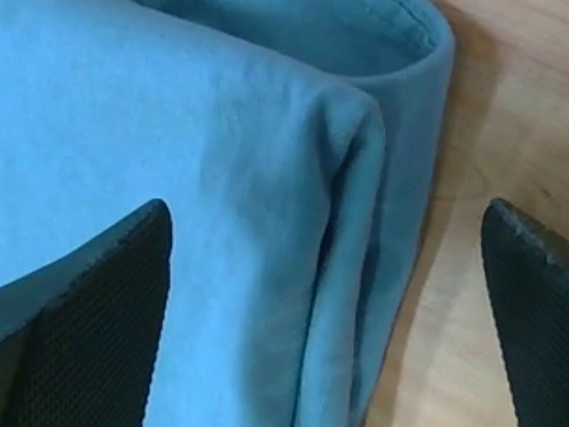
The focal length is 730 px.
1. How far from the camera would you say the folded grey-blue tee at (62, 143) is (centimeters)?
19.3 cm.
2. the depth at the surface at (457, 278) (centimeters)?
15.6 cm.
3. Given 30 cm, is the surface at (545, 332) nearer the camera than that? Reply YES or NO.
YES.
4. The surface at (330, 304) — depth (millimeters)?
159 mm.
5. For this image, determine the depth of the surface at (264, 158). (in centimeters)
14.8 cm.
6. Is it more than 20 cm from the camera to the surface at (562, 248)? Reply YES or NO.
NO.
